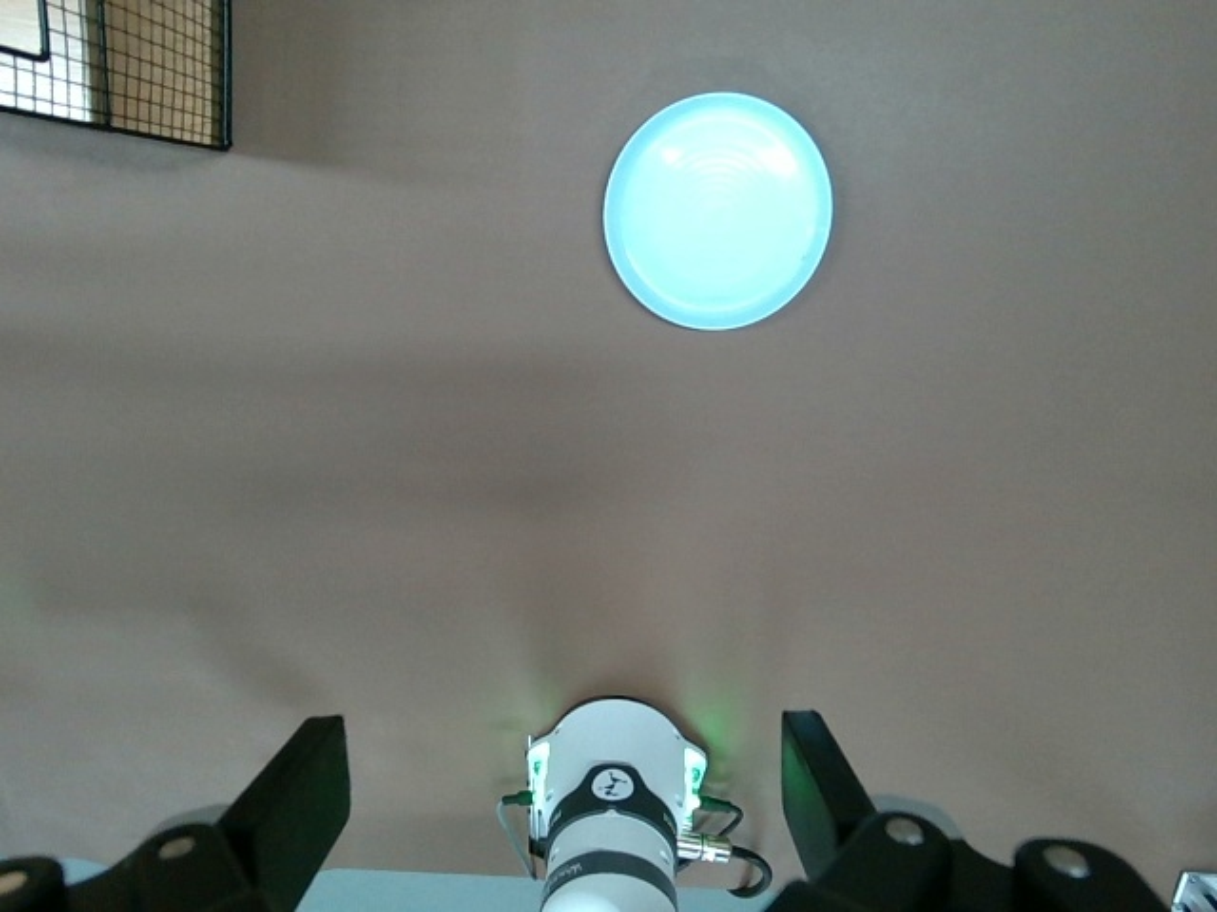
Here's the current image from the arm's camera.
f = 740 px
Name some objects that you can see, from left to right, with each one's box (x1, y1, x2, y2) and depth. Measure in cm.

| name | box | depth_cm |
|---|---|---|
| black wire basket | [0, 0, 232, 150] | 51.0 |
| light blue plate | [603, 93, 833, 331] | 60.4 |

